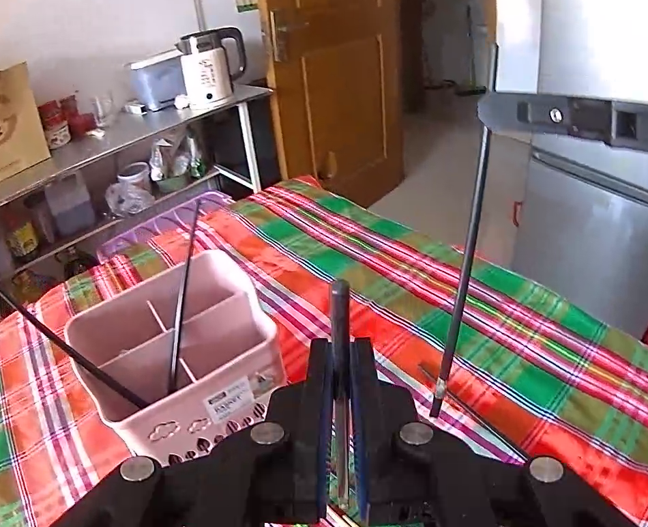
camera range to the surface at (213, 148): 163.3cm
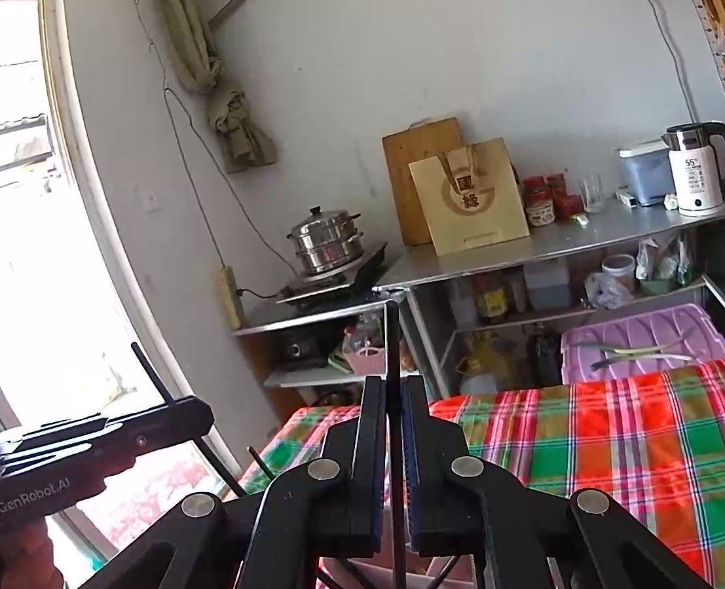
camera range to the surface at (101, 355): 308.4cm
